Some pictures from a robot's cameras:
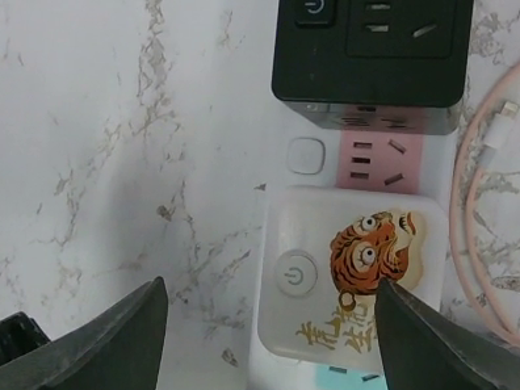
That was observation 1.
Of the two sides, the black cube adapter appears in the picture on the right.
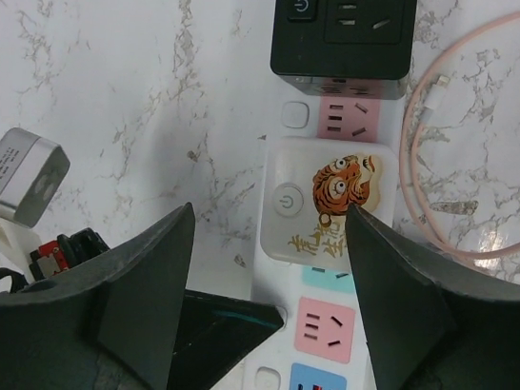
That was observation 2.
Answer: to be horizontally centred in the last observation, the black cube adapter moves left.
